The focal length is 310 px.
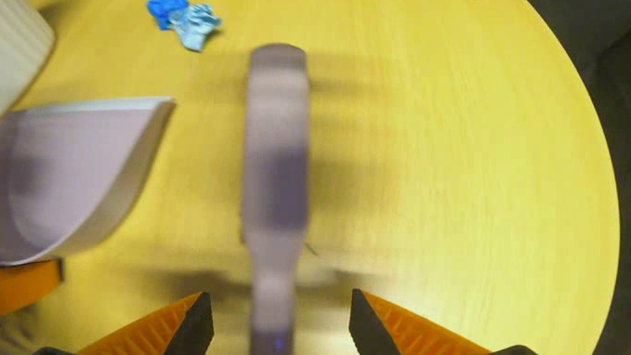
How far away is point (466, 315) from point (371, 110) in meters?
0.18

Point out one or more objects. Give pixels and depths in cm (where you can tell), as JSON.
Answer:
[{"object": "table", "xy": [468, 153], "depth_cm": 20.8}, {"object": "grey broom", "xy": [276, 153]}]

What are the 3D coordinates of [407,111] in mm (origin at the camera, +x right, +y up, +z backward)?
(72, 58, -218)

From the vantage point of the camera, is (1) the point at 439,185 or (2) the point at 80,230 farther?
(1) the point at 439,185

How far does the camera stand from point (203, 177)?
0.629 feet

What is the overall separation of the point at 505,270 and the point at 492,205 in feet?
0.18

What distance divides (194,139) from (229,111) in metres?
0.04

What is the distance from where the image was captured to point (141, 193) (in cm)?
18.4

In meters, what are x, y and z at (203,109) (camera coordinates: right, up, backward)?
(-0.085, 0.061, -0.211)

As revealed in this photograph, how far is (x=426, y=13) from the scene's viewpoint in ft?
0.89

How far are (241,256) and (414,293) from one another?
0.12m

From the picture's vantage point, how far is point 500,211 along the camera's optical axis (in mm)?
194

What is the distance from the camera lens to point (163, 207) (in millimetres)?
182

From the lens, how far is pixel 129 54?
0.23m

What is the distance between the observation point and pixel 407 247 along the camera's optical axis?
0.597 feet

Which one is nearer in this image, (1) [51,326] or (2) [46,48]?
(1) [51,326]

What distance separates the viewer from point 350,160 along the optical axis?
201 millimetres
